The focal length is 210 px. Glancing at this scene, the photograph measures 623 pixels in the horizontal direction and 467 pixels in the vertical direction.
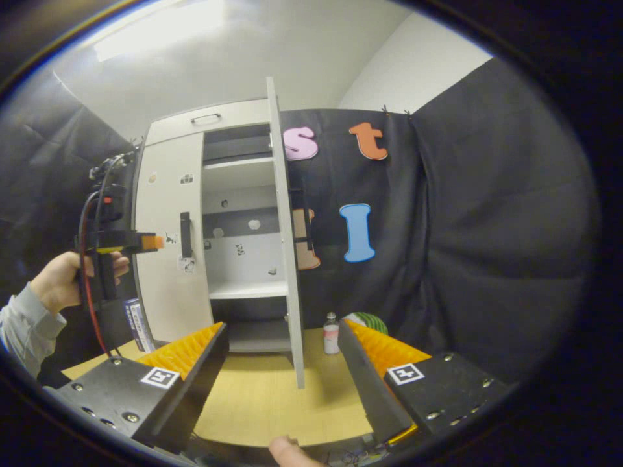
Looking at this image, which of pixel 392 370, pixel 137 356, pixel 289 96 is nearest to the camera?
pixel 392 370

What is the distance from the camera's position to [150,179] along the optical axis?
1.762 ft

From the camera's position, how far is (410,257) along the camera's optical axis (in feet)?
3.510

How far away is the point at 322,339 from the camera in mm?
874

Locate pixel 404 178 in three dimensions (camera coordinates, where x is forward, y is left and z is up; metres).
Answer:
(1.042, -0.523, 0.344)

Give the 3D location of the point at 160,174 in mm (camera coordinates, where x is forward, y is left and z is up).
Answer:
(545, 500, 237)

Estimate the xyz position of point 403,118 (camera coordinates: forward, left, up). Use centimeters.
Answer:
(108.2, -63.5, 84.7)

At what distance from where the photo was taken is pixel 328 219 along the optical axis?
3.382 ft

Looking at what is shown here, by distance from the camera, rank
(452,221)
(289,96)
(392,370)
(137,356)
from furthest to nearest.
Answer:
(289,96), (452,221), (137,356), (392,370)

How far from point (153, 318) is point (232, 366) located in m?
0.367

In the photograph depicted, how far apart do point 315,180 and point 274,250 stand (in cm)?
44.9

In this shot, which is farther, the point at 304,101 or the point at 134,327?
the point at 304,101

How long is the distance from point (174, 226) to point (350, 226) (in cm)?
79.1

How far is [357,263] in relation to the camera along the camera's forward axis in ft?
3.452

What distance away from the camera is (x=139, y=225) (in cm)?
52.1

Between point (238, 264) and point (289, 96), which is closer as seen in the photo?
point (238, 264)

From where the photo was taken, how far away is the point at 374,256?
105.7 centimetres

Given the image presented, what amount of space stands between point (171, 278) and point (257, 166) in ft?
1.647

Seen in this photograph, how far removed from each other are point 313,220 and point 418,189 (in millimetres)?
640

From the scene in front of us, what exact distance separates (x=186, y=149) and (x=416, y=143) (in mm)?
1227

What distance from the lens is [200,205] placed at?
0.565 m

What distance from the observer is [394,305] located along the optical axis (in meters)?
1.071

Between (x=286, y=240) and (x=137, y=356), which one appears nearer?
(x=286, y=240)
